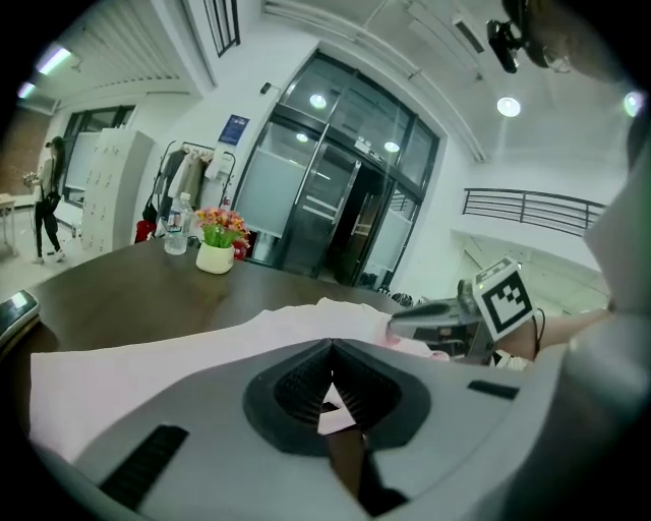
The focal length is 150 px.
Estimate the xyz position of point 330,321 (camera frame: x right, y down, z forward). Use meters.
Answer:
(0.005, 0.153, 0.382)

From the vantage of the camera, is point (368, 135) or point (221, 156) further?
point (368, 135)

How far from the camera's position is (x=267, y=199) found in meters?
2.28

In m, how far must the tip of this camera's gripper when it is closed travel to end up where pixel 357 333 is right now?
0.29

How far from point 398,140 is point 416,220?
1841 mm

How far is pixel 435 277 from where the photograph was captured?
3.62 metres

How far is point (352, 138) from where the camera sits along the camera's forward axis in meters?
2.25

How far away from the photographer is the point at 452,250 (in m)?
3.57

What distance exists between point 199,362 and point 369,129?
3745 millimetres

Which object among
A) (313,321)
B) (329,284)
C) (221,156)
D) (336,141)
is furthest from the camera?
(336,141)

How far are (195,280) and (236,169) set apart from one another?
2.12 metres

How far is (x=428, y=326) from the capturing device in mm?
172

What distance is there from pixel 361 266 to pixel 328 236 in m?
0.93

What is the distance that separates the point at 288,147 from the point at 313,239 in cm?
163.5

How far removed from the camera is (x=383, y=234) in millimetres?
3140

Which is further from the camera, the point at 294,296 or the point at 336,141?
the point at 336,141

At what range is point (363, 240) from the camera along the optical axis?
309.7cm

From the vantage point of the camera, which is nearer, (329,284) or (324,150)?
(329,284)

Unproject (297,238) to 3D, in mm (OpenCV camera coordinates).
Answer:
(-522, -399, 2575)

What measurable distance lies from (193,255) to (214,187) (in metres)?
1.92

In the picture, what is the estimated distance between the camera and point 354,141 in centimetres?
227.7

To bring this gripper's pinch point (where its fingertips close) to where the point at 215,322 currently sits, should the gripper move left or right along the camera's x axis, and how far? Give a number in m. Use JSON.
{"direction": "left", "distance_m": 0.217}

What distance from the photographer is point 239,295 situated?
352mm

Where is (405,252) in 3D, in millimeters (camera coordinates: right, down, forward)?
(1762, -208, 3293)

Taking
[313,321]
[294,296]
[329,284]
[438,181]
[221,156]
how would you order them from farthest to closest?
[438,181], [221,156], [329,284], [294,296], [313,321]

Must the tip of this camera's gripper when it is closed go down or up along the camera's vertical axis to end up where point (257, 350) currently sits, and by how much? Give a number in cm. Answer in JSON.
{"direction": "down", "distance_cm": 9.0}

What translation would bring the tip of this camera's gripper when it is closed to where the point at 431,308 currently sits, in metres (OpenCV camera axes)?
(0.155, 0.020, 0.100)
